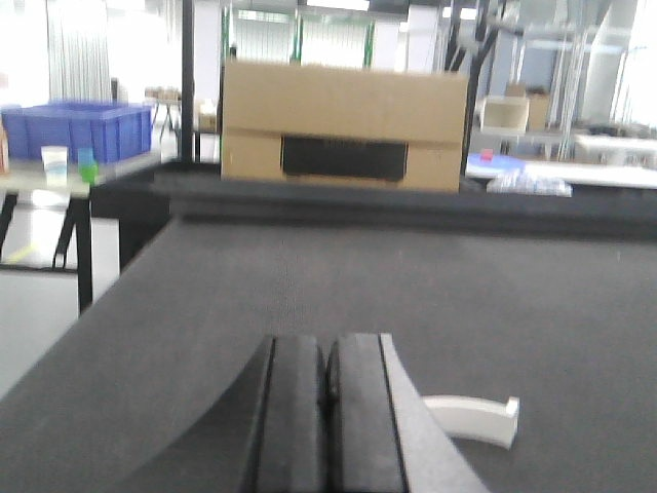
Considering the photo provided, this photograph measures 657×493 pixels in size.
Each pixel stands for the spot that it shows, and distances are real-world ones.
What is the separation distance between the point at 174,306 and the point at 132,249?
3.056 ft

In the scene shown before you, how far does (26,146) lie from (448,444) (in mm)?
1634

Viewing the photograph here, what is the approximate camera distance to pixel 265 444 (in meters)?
0.079

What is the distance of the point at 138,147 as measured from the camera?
169.3 cm

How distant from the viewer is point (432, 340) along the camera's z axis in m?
0.538

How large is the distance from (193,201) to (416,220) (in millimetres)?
423

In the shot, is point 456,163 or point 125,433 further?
point 456,163

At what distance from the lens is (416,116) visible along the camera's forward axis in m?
0.951

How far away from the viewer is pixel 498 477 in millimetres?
350

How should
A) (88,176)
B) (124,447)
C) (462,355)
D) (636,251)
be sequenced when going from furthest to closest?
(88,176) > (636,251) > (462,355) > (124,447)

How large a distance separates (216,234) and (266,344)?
2.573 ft

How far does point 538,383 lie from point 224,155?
742 millimetres

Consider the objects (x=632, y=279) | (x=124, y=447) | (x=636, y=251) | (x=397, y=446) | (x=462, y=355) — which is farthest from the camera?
(x=636, y=251)

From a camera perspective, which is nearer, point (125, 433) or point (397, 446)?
point (397, 446)

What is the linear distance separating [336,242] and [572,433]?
1.667 feet

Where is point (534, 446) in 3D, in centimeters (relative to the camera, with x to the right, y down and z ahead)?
(16.3, 16.7, 38.4)

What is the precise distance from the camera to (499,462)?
0.364 m

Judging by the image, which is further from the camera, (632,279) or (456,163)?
(456,163)

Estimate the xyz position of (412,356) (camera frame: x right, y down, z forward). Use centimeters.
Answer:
(9.4, 13.1, 50.4)

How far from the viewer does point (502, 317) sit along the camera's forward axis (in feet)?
1.988

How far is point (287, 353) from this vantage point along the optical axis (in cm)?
10.2

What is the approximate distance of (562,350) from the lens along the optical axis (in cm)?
53.5

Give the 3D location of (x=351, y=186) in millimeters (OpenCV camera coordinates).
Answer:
(65, -71, 950)
